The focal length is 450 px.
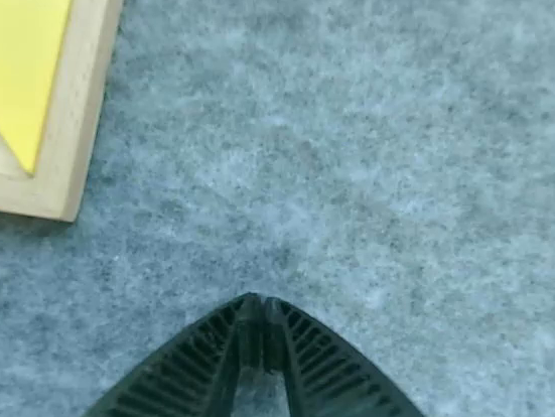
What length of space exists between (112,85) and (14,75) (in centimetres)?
2.3

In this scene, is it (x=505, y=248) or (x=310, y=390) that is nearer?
(x=310, y=390)

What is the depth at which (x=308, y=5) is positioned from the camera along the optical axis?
129mm

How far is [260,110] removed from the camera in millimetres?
126

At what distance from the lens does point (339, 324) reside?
119 mm

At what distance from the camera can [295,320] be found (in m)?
0.109

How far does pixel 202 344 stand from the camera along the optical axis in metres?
0.101

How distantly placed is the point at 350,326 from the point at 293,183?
0.134 ft

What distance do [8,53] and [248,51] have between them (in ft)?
0.202

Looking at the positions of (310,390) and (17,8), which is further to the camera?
(17,8)

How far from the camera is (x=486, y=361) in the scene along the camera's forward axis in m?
0.117

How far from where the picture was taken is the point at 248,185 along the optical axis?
0.404 ft

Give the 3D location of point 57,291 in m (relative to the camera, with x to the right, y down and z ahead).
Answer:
(-0.058, 0.022, 0.121)

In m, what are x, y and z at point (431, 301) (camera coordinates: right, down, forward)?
(0.041, 0.025, 0.119)

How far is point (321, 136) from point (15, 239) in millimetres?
86

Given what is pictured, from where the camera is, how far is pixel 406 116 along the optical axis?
12.5 centimetres

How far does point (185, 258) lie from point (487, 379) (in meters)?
0.085

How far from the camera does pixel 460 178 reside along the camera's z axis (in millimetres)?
122

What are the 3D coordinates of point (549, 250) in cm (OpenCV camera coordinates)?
(7.3, 1.1, 12.0)

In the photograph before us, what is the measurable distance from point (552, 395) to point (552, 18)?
102 mm
